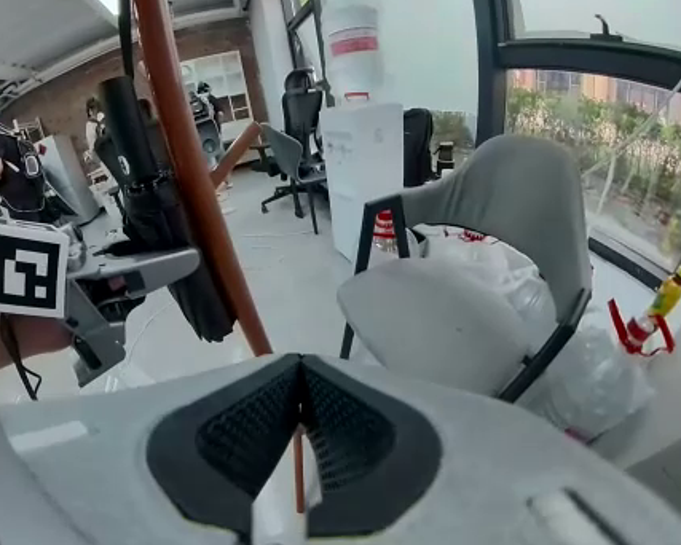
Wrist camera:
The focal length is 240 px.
- Tell me the distance between the spot at (161,249) and the spot at (209,356). (Unit: cm)
- 97.3cm
- Compute the depth difference, the spot at (209,356) minus the spot at (249,332). (Unit: cm)
- 65.1cm
- How far back from the lens is the spot at (173,301), in cm?
- 123.2cm
- dist the spot at (434,78) to the spot at (249,332), in cm?
- 154.7cm
- farther from camera: the spot at (161,249) or the spot at (128,133)?
- the spot at (161,249)
